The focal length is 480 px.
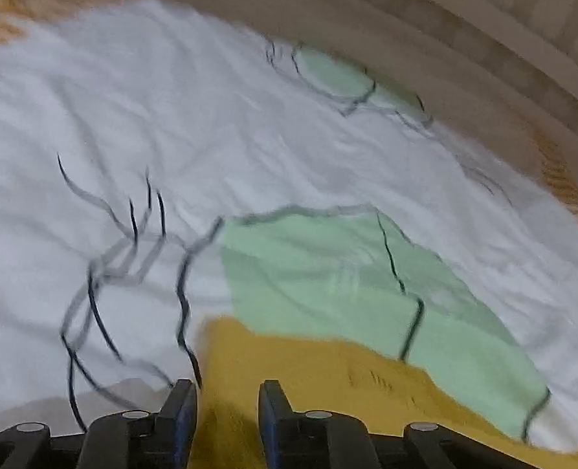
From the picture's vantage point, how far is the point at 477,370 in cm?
25.8

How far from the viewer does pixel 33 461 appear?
72 millimetres

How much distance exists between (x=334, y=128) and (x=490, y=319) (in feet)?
0.884

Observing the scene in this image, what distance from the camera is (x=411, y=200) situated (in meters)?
0.419

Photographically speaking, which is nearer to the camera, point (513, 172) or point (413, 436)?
point (413, 436)

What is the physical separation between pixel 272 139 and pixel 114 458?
0.345 meters

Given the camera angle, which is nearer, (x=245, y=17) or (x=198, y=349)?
(x=198, y=349)

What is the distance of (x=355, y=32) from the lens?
81.9cm

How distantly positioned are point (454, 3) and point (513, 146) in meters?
0.335

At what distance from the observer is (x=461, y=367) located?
25.7 centimetres

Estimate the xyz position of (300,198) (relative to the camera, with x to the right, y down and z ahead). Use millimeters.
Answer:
(8, -26, 348)

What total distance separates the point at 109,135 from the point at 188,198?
3.01 inches

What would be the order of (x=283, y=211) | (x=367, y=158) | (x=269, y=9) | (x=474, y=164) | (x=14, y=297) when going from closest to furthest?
(x=14, y=297), (x=283, y=211), (x=367, y=158), (x=474, y=164), (x=269, y=9)

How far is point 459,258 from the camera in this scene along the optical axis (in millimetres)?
374

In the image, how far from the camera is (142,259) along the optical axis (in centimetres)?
23.2

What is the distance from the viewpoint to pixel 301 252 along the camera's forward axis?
28.6 cm

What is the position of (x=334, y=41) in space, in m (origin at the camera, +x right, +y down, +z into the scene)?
(0.084, -0.333, 0.784)

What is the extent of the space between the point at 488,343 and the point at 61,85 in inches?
13.64

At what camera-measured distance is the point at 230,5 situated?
2.431ft

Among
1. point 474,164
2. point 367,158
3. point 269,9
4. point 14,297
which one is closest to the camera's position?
point 14,297

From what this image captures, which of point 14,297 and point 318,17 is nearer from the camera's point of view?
point 14,297

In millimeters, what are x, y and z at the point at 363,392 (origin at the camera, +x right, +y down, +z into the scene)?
(36, 73, 216)

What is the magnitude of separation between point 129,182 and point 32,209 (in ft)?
0.237
